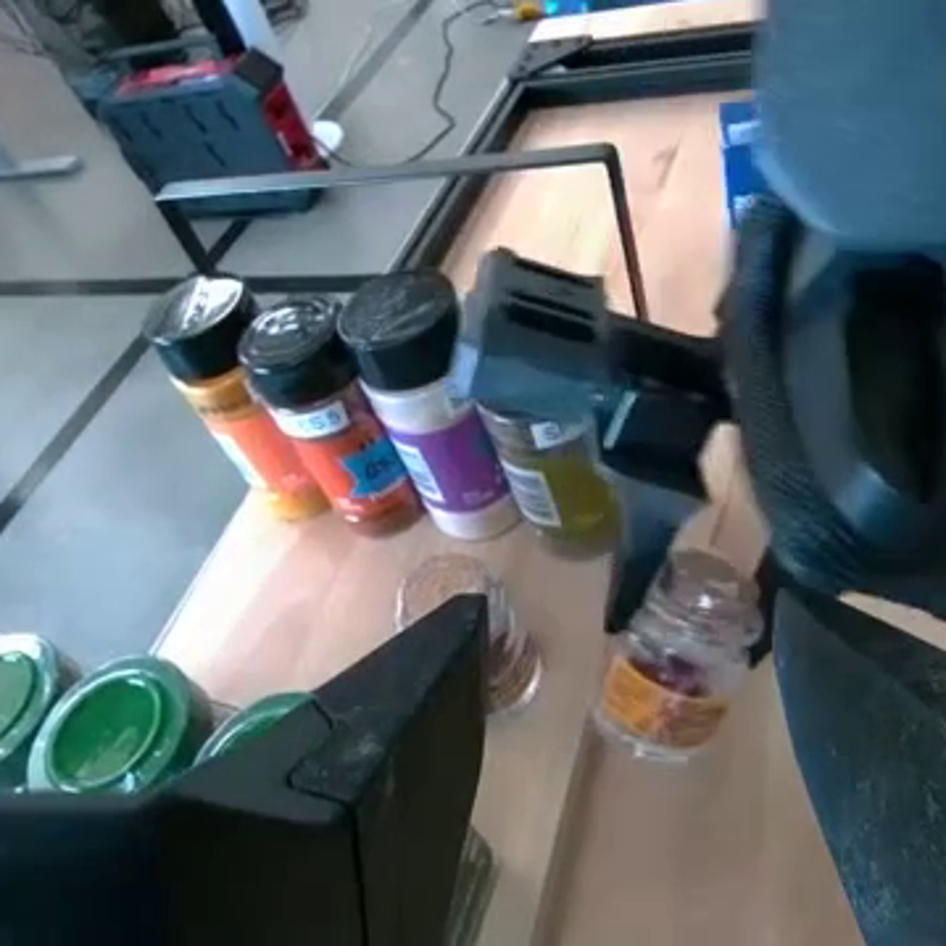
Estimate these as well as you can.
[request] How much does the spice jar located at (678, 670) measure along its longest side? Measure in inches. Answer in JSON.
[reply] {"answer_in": 2.5}
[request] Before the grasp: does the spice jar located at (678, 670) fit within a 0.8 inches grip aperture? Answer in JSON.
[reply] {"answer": false}
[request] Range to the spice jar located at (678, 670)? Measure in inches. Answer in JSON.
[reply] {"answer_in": 9.6}
